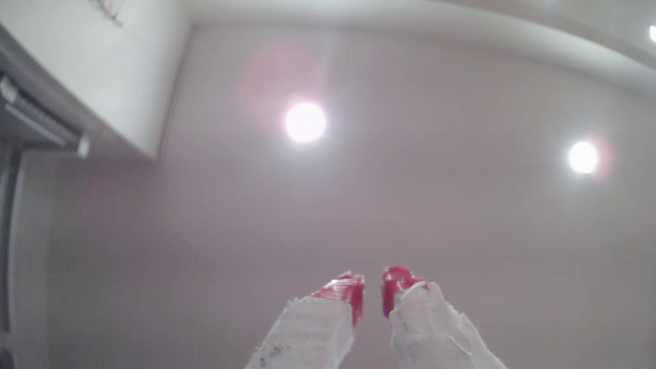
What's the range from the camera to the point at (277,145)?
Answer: Around 1.47 metres.
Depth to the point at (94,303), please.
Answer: Around 1.35 metres.
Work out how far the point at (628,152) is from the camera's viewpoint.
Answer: Around 1.48 metres.
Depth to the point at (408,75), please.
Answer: Around 1.53 metres.
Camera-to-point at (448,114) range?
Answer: Around 1.50 metres.
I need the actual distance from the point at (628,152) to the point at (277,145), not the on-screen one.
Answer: Around 1.53 metres.
